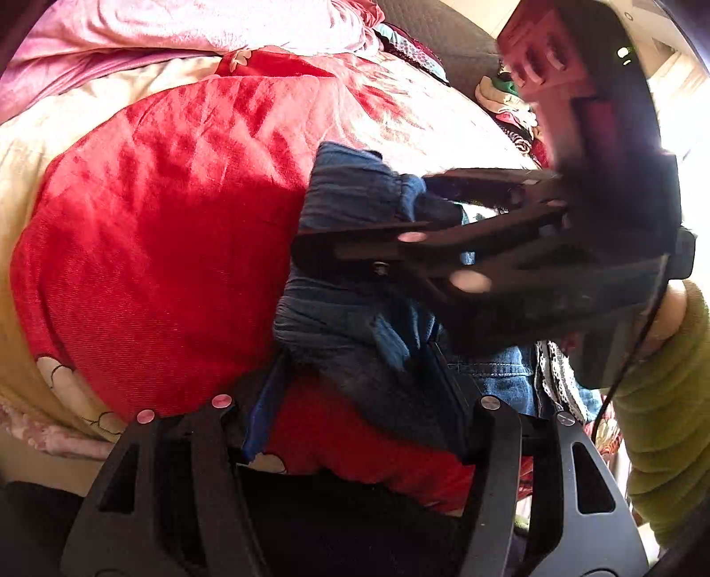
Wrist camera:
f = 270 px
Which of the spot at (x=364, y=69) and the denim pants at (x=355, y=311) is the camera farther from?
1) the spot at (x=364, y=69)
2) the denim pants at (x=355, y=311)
1)
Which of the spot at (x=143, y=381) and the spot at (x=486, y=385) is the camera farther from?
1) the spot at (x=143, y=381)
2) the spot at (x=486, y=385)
2)
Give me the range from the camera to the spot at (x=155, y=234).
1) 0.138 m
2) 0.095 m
2)
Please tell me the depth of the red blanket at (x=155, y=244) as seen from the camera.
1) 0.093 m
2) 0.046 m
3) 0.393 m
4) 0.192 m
1)
